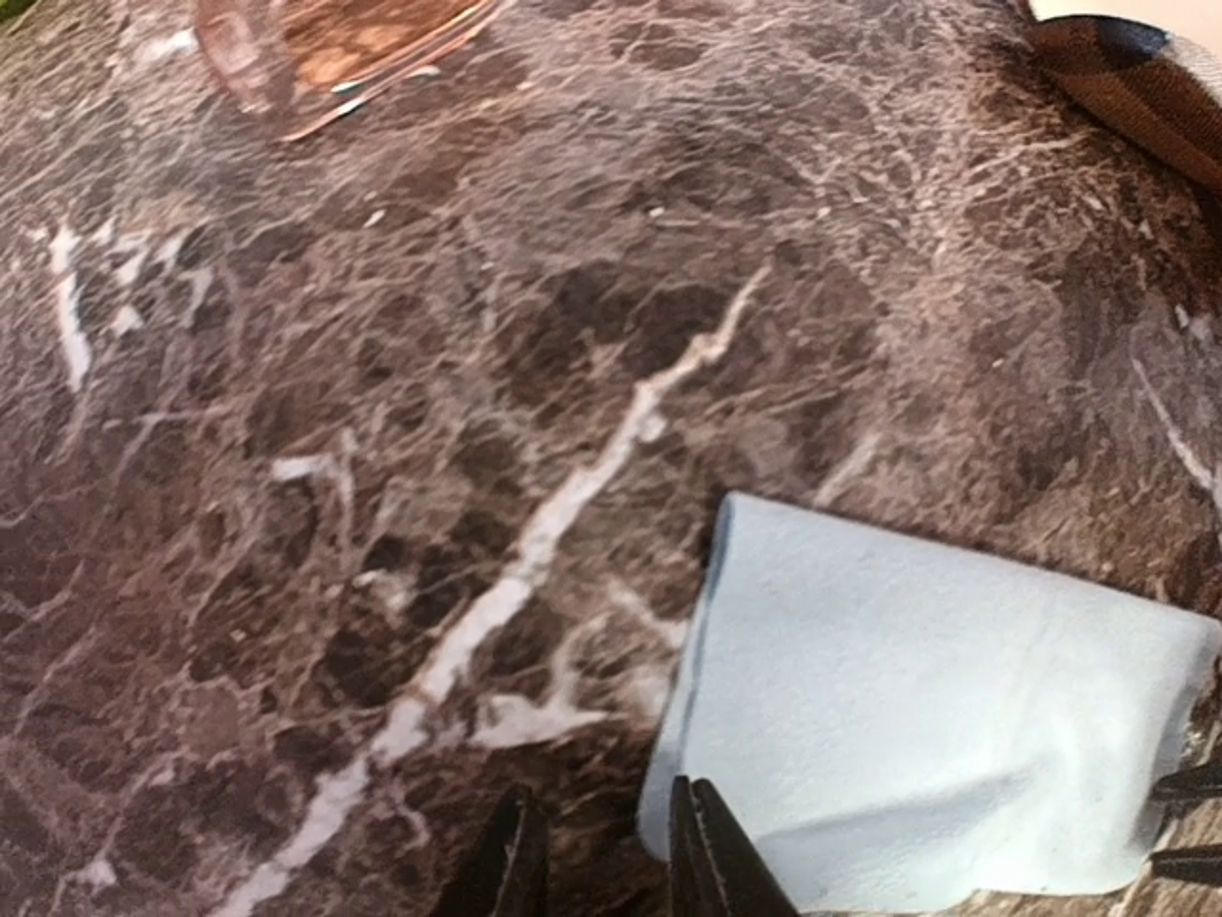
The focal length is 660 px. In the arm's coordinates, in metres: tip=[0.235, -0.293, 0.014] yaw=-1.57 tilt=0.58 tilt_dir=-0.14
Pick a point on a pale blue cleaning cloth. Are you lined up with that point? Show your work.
Pale blue cleaning cloth: pixel (927, 725)
Going straight down, the gripper lands at: (607, 799)
Offset right in the picture ≈ 0.057 m
Offset up in the picture ≈ 0.008 m
Picture right, in the arm's axes = (cos(yaw), sin(yaw)) = (cos(-1.57), sin(-1.57)) = (0.001, -1.000)
Picture up, in the arm's axes = (-sin(yaw), cos(yaw)) = (1.000, 0.001)
Move = offset right × picture right + offset up × picture up = 0.057 × (0.001, -1.000) + 0.008 × (1.000, 0.001) = (0.008, -0.057) m
Target = tip + move = (0.235, -0.293) + (0.008, -0.057) = (0.243, -0.350) m
Length of the move = √(0.008² + (-0.057)²) = 0.058 m
Lined up (within 0.02 m)? 0.058 ≥ 0.02, so no
